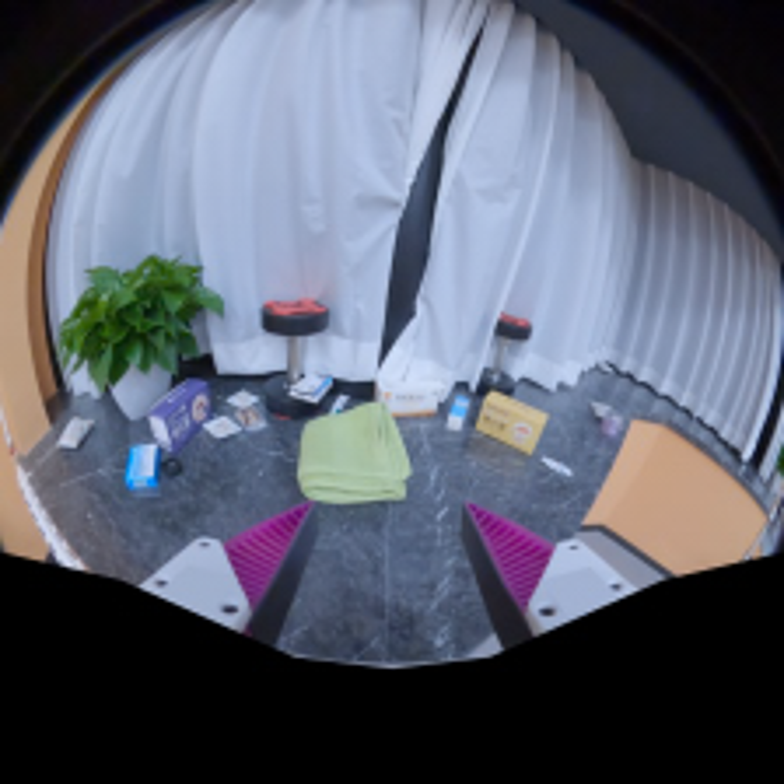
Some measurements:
Input: How wide is the green towel at (358,456), so I know how far to open the claw, in meters? Round it. Reply in plain English.
Output: Best guess: 0.19 m.
